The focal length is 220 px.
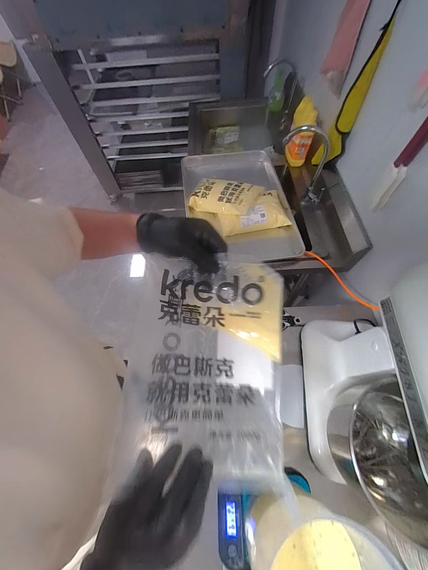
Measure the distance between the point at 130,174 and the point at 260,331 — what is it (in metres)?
1.965

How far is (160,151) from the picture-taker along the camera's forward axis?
6.017 feet

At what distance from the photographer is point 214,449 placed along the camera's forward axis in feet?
0.908

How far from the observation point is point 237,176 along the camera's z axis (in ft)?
3.470

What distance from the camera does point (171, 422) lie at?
276 millimetres

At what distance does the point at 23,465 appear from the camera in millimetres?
209

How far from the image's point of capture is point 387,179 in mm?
560

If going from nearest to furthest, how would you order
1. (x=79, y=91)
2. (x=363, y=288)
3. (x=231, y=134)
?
(x=363, y=288) < (x=231, y=134) < (x=79, y=91)

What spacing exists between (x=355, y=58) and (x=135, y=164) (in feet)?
5.396

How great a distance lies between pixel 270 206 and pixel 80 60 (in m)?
1.840

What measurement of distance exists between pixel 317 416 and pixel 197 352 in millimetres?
463

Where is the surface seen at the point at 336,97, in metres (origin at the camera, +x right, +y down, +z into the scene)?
(0.429, -0.655, 0.779)

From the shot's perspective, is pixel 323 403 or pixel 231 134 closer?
pixel 323 403

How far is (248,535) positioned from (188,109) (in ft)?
6.846

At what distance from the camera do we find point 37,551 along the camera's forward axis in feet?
0.722

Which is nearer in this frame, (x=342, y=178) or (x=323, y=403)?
(x=323, y=403)

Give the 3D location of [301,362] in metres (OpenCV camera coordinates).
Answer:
(0.250, 0.221, 0.638)

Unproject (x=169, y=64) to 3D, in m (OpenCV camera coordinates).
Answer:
(-0.270, -1.350, 1.361)

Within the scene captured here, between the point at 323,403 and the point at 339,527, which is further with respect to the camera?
the point at 323,403

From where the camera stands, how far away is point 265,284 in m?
0.308

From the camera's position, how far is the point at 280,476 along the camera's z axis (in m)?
0.282

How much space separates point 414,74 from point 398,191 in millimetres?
283

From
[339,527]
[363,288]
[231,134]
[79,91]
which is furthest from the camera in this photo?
[79,91]
